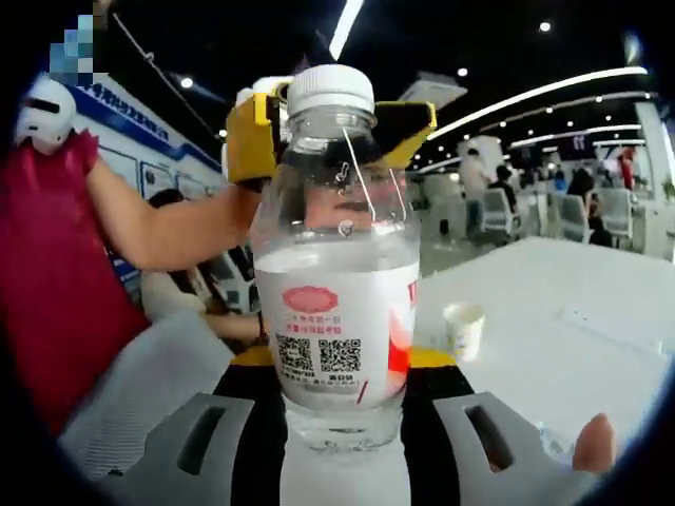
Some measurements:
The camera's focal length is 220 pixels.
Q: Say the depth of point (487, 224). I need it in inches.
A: 95.7
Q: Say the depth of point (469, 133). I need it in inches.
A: 151.6
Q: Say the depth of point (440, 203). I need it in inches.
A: 176.5
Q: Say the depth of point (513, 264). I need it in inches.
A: 23.5
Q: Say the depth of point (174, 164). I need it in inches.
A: 79.1
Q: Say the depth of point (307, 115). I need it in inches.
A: 2.6
